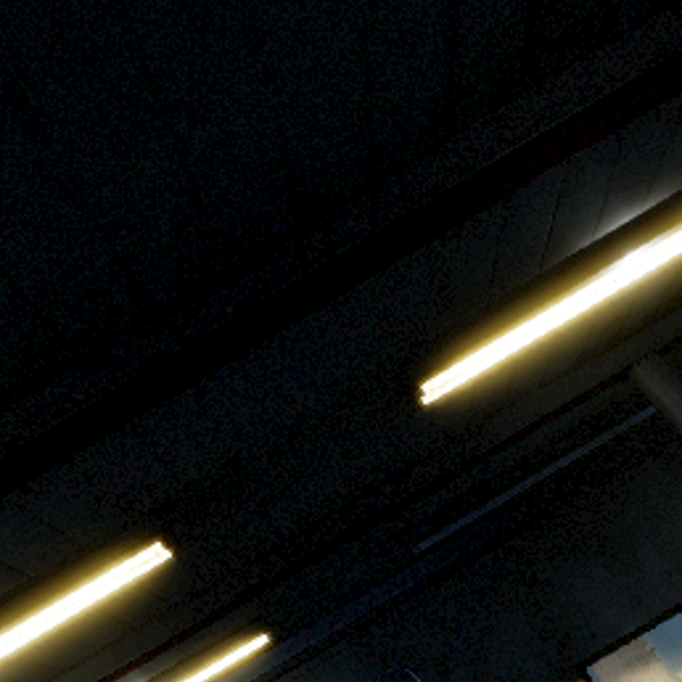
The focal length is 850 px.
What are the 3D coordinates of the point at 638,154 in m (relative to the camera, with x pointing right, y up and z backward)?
(1.39, 0.88, -4.54)

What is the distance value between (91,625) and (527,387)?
3.66 m

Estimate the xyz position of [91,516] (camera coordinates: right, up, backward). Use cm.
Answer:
(-133, -94, -425)

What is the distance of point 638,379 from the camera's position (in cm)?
700

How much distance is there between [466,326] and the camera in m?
5.01

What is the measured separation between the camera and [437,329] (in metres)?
4.86

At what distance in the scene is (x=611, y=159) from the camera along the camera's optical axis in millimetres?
4416

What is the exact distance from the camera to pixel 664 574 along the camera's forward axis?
32.8 ft

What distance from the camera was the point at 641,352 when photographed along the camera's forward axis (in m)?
6.98

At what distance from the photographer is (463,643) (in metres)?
9.75

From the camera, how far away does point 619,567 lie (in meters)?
10.1

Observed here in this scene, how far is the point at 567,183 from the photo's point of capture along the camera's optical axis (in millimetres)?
4343

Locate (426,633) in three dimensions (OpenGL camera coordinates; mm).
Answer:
(918, -3389, -9819)
